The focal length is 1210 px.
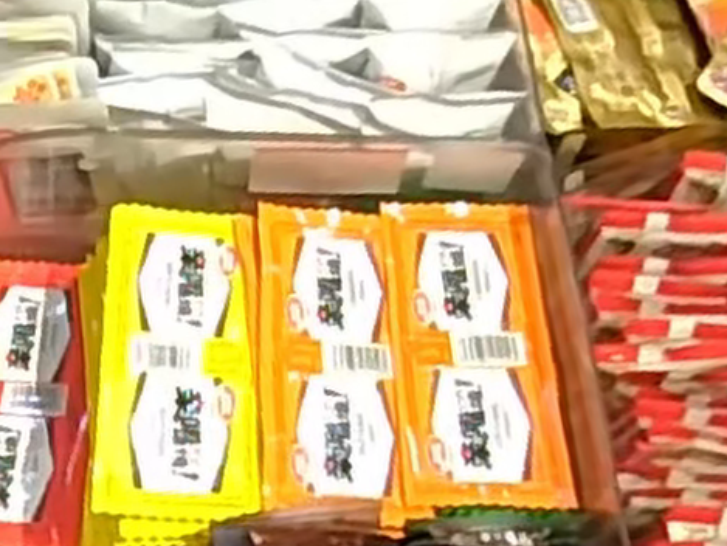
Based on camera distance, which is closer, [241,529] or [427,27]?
[241,529]

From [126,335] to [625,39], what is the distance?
33.8cm

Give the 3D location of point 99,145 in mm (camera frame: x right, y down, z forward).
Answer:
(-118, -57, 533)

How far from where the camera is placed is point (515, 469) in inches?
20.04

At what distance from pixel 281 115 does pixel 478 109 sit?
9.6 cm

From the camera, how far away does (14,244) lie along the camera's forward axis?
596mm

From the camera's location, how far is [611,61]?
2.198 feet

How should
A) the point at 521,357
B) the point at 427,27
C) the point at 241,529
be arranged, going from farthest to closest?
the point at 427,27
the point at 521,357
the point at 241,529

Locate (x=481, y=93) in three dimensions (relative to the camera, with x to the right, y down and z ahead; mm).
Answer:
(54, -84, 581)

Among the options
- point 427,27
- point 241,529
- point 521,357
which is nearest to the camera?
point 241,529

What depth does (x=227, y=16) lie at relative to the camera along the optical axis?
579mm

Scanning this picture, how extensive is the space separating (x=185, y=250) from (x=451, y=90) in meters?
0.16

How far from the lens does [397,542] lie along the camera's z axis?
1.527 feet

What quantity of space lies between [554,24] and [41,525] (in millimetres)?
373

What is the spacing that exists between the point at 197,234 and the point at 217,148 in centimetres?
4.2

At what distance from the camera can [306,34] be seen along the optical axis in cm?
57.5

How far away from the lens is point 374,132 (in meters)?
0.56

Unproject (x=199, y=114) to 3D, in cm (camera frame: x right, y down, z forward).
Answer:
(-7.5, -7.2, 54.5)

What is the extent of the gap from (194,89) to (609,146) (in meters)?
0.21

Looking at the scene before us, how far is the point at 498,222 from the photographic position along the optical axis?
0.57m

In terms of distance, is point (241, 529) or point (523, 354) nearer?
point (241, 529)

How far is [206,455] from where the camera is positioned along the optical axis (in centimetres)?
48.7
